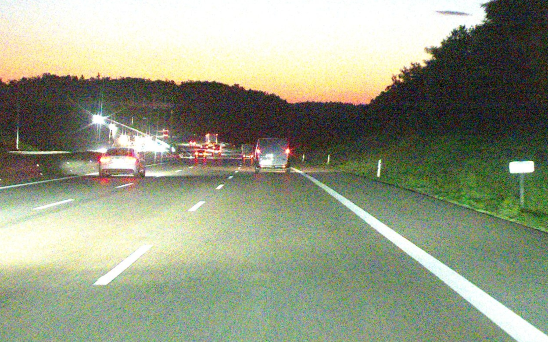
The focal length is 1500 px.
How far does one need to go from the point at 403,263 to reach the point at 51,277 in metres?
4.96

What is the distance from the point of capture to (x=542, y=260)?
2049 cm

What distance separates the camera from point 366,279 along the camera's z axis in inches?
672

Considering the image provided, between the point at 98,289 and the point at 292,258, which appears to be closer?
the point at 98,289

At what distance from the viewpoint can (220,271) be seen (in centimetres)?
1801

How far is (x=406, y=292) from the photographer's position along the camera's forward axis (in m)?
15.7

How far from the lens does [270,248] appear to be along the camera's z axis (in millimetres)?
21840

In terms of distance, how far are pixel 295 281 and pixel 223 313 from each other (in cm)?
296

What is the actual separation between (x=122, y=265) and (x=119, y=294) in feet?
11.1

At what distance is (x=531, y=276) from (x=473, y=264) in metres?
1.66

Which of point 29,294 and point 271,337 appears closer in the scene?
point 271,337

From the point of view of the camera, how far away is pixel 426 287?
16.3 m

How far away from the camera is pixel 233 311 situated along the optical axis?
13742 mm

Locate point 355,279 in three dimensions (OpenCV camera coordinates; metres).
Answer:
(0.93, 1.23, 17.10)

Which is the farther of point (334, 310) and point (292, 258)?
point (292, 258)

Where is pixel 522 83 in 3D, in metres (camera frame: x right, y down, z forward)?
(11.65, -4.06, 70.37)

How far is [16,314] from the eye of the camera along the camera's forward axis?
13.2 m

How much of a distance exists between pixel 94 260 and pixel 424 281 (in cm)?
463

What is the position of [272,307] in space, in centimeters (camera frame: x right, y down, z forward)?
(-2, 127, 1410)

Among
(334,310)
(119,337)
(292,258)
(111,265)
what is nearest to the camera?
(119,337)

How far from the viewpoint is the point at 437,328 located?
12620 millimetres

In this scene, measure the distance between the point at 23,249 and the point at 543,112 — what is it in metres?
50.2

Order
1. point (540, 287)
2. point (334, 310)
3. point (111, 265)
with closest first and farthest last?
point (334, 310)
point (540, 287)
point (111, 265)
